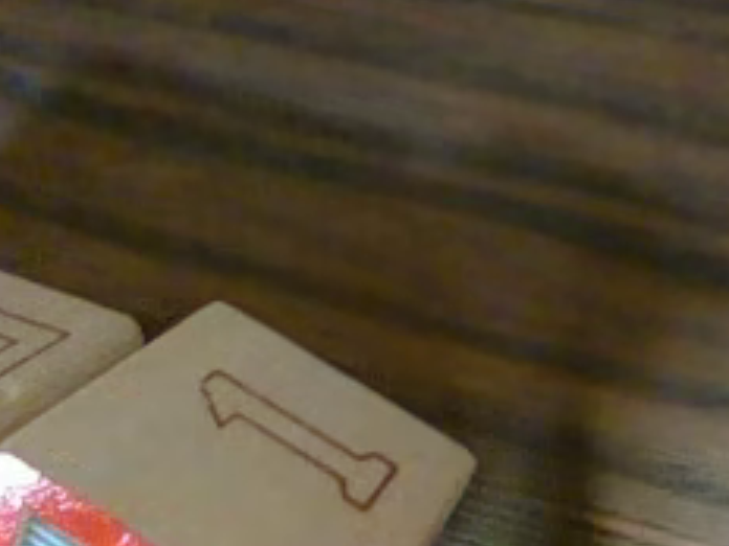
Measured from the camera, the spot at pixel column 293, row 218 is 9 centimeters away.
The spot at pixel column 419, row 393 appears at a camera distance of 9 centimeters.
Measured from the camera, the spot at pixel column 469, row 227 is 9 centimeters away.
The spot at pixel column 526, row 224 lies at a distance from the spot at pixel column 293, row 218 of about 2 centimeters.
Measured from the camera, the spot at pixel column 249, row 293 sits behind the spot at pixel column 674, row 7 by 2 centimeters.
